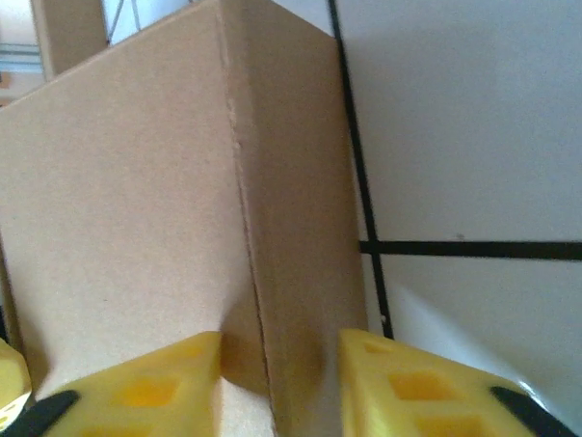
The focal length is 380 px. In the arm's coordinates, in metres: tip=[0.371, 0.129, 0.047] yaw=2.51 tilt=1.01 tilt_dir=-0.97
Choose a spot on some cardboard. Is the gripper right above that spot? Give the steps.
Cardboard: at (168, 195)
Going straight down, the gripper lands at: (281, 350)
Gap right in the image ≈ -0.020 m
Gap up in the image ≈ 0.037 m
Image right, in the arm's axes = (cos(yaw), sin(yaw)) = (cos(2.51), sin(2.51)) = (-0.807, 0.590)
Image up, in the arm's axes = (-sin(yaw), cos(yaw)) = (-0.590, -0.807)
Move = gap right × image right + gap up × image up = -0.020 × (-0.807, 0.590) + 0.037 × (-0.590, -0.807) = (-0.006, -0.042) m
Goal = tip + move = (0.371, 0.129) + (-0.006, -0.042) = (0.365, 0.087) m
Length of the move = √((-0.006)² + (-0.042)²) = 0.042 m
Lined up (within 0.02 m)? 0.042 ≥ 0.02, so no
